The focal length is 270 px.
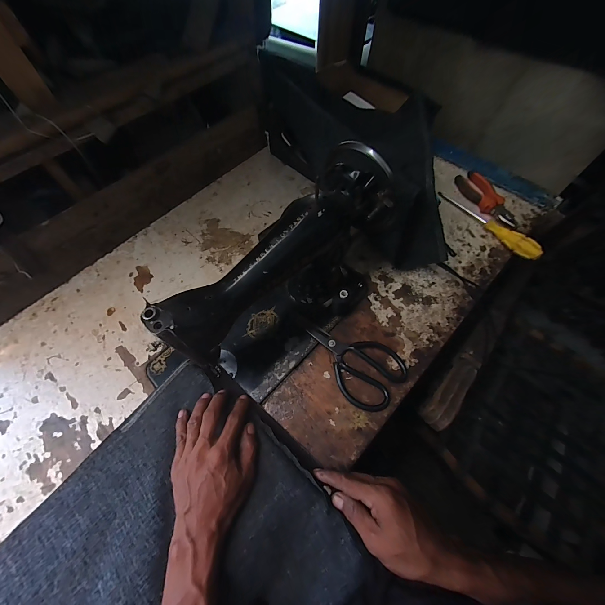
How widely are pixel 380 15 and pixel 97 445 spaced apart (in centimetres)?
106.3

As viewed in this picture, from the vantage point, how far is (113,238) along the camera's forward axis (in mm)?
643

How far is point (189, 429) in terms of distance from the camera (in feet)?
1.17

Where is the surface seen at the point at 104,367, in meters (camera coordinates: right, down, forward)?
(-0.321, 0.104, 0.437)

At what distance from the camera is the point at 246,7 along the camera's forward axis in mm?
560

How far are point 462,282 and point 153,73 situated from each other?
710mm

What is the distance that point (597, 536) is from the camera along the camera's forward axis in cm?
60.5

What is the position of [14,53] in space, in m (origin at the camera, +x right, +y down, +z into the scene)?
(-0.431, -0.374, 0.405)

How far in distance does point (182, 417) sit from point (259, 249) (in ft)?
0.87

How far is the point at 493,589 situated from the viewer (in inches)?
10.44

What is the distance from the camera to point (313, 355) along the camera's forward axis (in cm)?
44.1

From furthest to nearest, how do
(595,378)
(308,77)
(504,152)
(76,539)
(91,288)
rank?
(595,378), (504,152), (308,77), (91,288), (76,539)

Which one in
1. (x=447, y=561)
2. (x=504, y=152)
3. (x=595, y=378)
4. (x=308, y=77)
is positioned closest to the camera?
(x=447, y=561)

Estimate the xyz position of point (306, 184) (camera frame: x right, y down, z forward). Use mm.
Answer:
(9, -262, 602)

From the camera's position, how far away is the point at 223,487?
32.0 centimetres

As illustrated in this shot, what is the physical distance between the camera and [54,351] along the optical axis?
45.0 cm

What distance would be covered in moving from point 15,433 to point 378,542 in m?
0.52

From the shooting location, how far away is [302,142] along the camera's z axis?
52.2 cm

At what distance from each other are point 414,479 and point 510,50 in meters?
1.22

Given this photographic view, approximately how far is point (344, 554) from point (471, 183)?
2.250 ft

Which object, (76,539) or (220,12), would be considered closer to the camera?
(76,539)

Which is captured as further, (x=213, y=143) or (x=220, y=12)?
(x=213, y=143)
